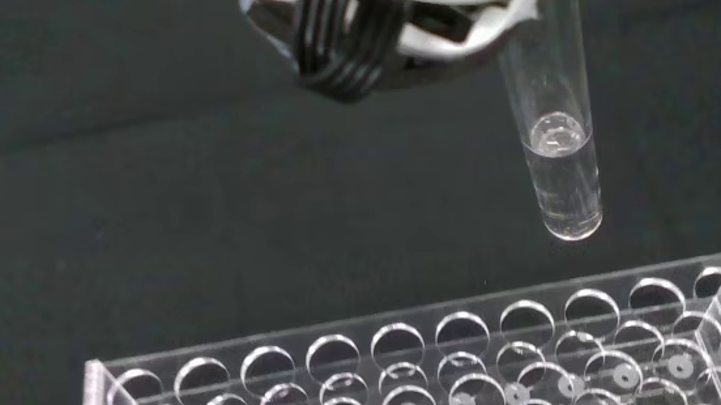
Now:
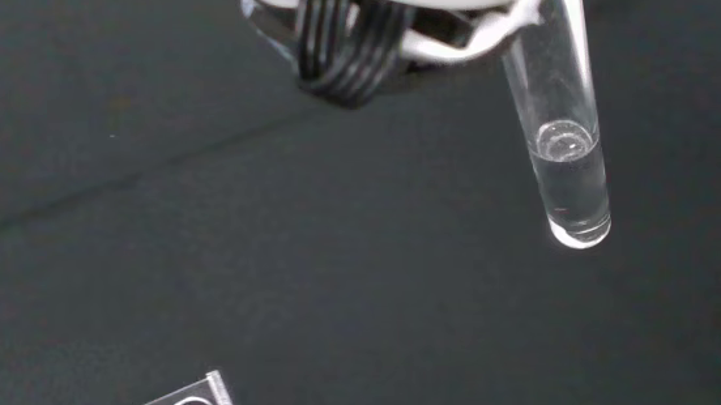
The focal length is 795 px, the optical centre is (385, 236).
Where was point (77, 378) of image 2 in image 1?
[525, 230]
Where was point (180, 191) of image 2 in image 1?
[635, 56]
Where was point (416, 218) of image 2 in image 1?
out of view
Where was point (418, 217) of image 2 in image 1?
out of view
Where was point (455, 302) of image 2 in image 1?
out of view
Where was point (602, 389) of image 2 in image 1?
out of view
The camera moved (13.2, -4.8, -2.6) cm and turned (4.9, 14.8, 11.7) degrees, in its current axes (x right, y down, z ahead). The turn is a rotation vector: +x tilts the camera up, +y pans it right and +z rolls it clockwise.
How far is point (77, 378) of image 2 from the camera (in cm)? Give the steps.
Match in image 1: (525, 230)
Lens distortion: small
Corrected for the turn = (525, 230) rotated by (-4.9, -14.8, -11.7) degrees = (322, 291)
Disparity in x = 322 - 77 = 245 px
Pixels from centre = 322 - 385 = -63 px
Depth = (focal length × move right - pixels from centre × move ahead) / disparity = (795 × 13.2 - (-63) × (-2.6)) / 245 = (10494 - 163.8) / 245 = 10330.2 / 245 = 42.2 cm
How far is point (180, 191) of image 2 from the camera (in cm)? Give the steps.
Match in image 1: (635, 56)
Lens distortion: small
Corrected for the turn = (635, 56) rotated by (-4.9, -14.8, -11.7) degrees = (389, 108)
Disparity in x = 389 - 180 = 209 px
Pixels from centre = 389 - 385 = 4 px
Depth = (focal length × move right - pixels from centre × move ahead) / disparity = (795 × 13.2 - 4 × (-2.6)) / 209 = (10494 - (-10.4)) / 209 = 10504.4 / 209 = 50.3 cm
